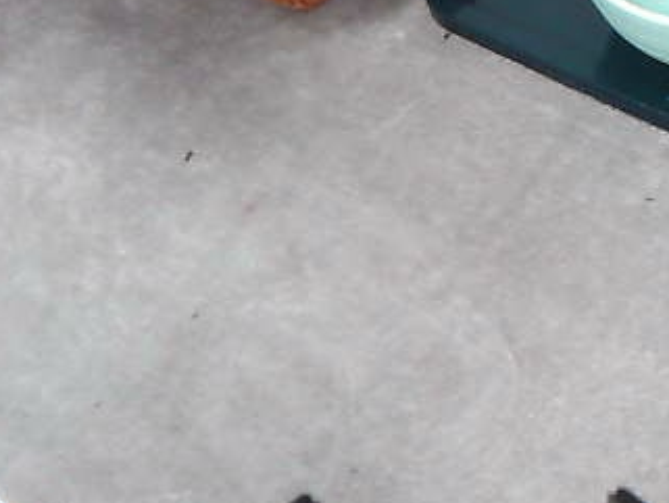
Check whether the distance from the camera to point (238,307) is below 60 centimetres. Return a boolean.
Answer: true
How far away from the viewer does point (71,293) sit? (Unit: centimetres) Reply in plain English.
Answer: Measured from the camera, point (71,293) is 40.7 centimetres away.
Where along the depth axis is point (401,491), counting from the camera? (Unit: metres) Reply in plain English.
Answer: From the viewpoint of this photo, point (401,491) is 0.315 metres away.
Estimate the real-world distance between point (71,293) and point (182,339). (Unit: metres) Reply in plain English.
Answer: The 3D distance between point (71,293) and point (182,339) comes to 0.060 metres.
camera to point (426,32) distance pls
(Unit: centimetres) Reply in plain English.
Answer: The estimated depth of point (426,32) from the camera is 40.5 centimetres.
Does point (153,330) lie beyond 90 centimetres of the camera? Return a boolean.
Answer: false
